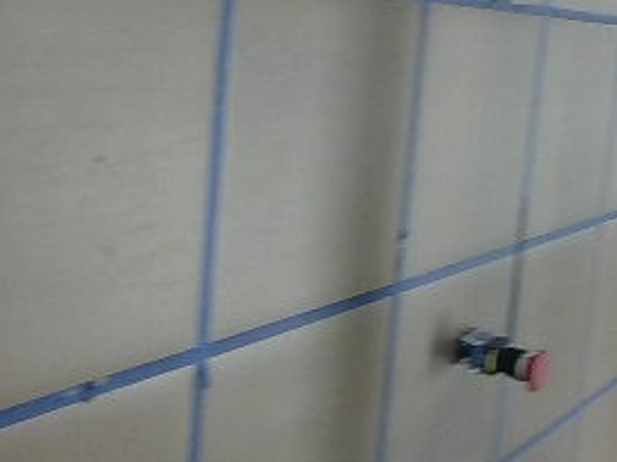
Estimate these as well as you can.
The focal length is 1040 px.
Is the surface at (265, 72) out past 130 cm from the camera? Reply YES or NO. NO.
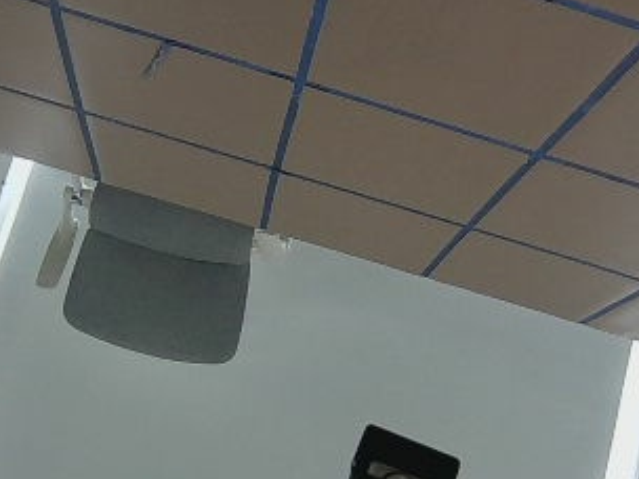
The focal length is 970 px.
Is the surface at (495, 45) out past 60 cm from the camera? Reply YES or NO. YES.
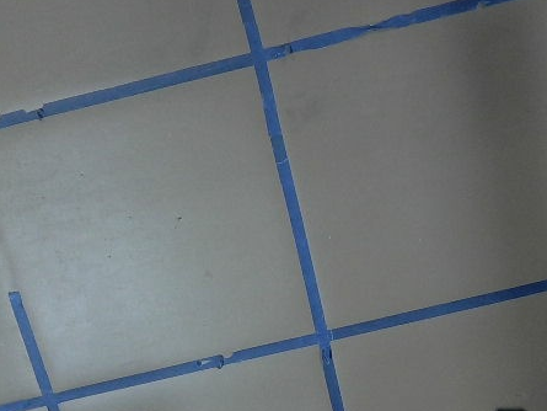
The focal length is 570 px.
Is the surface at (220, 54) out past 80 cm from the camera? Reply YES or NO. NO.
